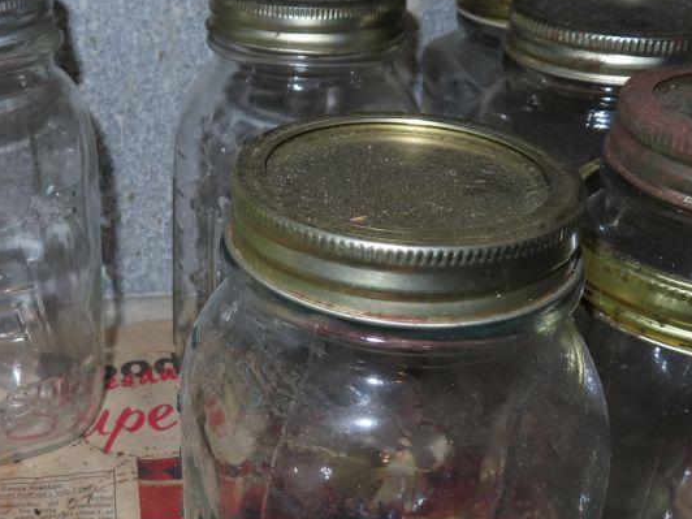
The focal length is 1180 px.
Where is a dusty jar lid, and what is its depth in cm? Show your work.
Position in the image: (407, 221)
Opposite edges: (234, 203), (575, 238)
Size in pixels = √((575 − 234)² + (238 − 203)²) = 343 px
Actual size ≈ 7.8 cm
Depth = focal length × actual size ÷ size in pixels = 1180 × 7.8 ÷ 343 = 26.8 cm
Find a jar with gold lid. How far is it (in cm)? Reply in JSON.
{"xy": [275, 87], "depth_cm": 41.3}
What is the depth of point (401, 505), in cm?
30.8
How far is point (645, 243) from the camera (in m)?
0.299
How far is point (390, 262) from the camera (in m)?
0.256
